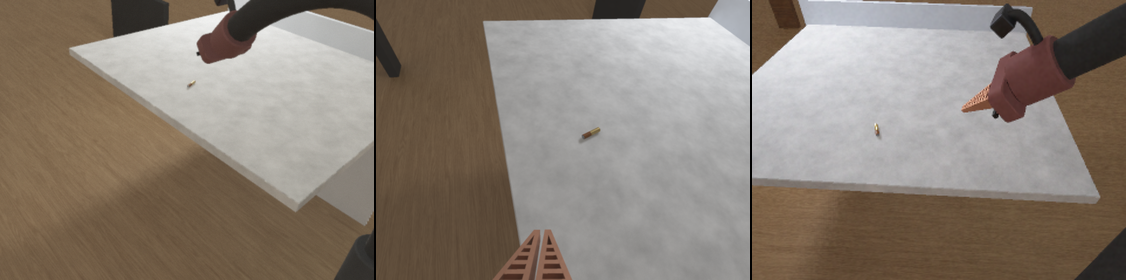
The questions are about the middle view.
Question: Find the distance between the point at 390,167 and the point at 737,207. [cm]
Answer: 149.2 centimeters

Question: From this vantage point, how far off is the battery at 590,133 (cm)?
Answer: 46.1 centimeters

Question: What's the distance from my viewpoint to the point at 645,151 (cm)?
Answer: 46.2 centimeters

Question: distance camera the point at 390,167
[cm]
Answer: 119.9 centimeters

Question: Calculate the distance from the battery at 590,133 to the point at 711,178. [cm]
Answer: 25.6 centimeters

Question: Can you tell how far the point at 737,207 is from the camera (cm)?
Answer: 40.8 centimeters

Question: What's the range from the camera to the point at 711,178 (cm)?
Answer: 44.0 centimeters

Question: From where the camera sits, does the point at 645,165 lie nearer than the point at 377,115? (Y/N)
Answer: Y

